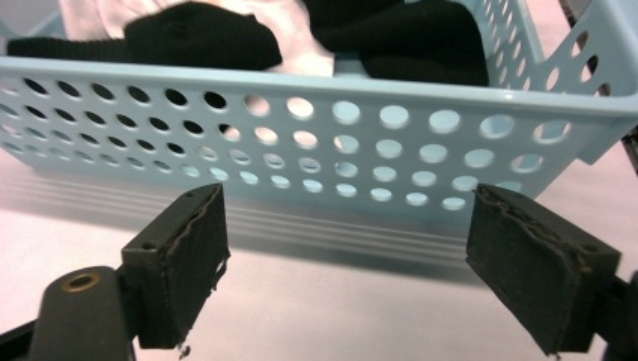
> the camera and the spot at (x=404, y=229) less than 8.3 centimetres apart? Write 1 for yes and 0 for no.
0
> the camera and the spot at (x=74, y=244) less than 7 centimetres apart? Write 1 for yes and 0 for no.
0
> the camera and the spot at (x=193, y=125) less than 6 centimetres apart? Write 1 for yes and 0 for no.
0
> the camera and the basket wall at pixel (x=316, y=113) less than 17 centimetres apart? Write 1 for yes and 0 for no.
1
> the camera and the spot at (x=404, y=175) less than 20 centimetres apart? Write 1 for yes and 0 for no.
1
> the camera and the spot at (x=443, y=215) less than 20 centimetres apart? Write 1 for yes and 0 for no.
1
